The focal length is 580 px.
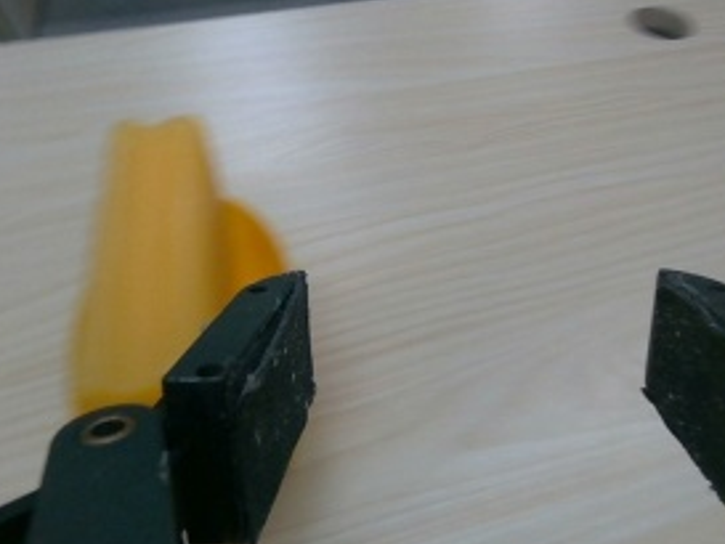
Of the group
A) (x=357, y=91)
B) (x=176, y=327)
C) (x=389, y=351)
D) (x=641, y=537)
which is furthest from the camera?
(x=357, y=91)

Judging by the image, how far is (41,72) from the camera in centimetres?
38.7

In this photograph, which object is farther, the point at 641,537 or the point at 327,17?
the point at 327,17

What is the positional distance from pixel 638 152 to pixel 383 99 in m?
0.162

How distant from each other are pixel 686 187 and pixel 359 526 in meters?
0.258

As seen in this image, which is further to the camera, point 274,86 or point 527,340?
point 274,86

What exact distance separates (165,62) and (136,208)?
0.808 ft

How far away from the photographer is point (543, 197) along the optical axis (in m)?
0.313

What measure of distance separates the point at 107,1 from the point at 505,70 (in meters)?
1.506

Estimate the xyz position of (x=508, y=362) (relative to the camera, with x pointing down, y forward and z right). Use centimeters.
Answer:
(4.0, 25.3, 6.6)

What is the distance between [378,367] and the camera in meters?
0.254

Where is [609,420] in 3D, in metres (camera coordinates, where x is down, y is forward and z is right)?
(0.063, 0.234, 0.105)

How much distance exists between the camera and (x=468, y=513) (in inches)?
8.48

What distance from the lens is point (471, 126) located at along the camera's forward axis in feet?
1.147

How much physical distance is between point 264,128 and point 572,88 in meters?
0.202

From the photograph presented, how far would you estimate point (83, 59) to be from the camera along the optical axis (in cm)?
39.6

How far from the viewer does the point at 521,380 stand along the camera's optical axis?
24.7 cm

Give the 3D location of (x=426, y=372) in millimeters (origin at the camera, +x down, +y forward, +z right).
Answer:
(44, 252, 29)

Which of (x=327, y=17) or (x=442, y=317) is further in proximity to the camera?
(x=327, y=17)

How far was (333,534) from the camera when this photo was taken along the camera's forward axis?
0.214 meters

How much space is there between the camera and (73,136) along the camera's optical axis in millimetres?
350

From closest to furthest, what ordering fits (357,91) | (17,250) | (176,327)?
1. (176,327)
2. (17,250)
3. (357,91)

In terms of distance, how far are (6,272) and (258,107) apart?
16.1 centimetres
